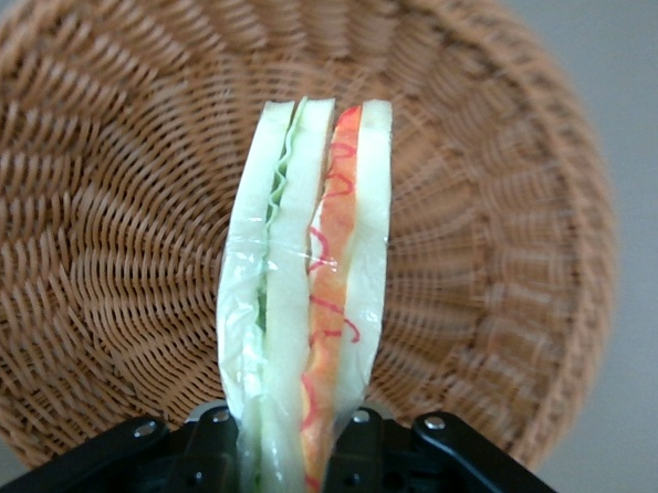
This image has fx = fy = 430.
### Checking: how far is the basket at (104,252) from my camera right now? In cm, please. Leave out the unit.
22.2

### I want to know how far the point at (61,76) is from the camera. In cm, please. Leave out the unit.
17.7

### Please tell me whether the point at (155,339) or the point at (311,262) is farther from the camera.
point at (155,339)

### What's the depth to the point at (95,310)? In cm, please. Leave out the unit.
23.2

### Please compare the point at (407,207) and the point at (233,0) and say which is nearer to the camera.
point at (233,0)

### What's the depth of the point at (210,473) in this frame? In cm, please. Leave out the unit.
8.9

